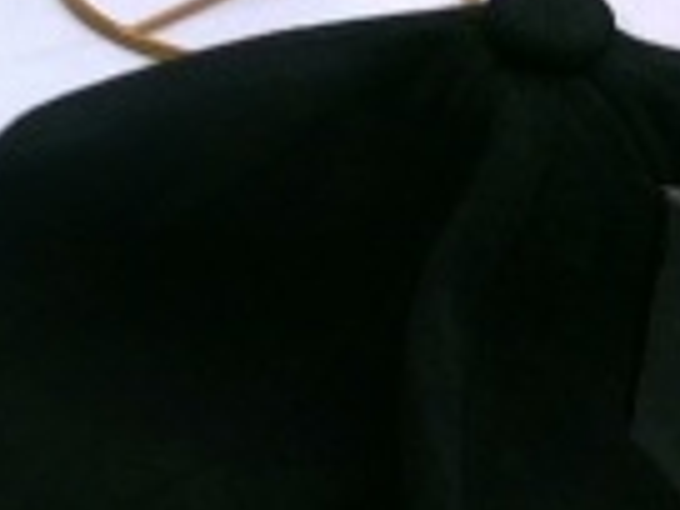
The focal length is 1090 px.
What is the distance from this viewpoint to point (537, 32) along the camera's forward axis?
0.155 metres

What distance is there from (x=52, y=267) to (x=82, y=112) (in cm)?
2.6

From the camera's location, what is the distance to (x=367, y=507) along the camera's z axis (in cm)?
15.4

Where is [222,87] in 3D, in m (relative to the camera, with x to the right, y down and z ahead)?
(-0.018, -0.026, 0.167)

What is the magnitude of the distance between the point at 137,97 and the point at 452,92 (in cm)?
5.0

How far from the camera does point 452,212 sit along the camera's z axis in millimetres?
161

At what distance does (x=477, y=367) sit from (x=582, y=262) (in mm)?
21

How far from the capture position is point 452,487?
14.8 cm

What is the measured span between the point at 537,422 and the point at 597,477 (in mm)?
10

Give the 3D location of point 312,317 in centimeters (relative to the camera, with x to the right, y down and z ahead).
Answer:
(-0.5, 0.9, 16.5)

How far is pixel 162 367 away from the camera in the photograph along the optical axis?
0.167 metres

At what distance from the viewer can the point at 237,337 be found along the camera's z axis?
16.7 centimetres

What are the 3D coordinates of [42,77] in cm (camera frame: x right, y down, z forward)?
(-9.4, -5.6, 33.1)

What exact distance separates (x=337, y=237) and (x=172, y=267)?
1.03 inches

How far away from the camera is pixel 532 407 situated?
0.160 meters

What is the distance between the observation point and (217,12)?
0.382 m

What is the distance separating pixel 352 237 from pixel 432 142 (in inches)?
0.71

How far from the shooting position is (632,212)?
0.523 ft
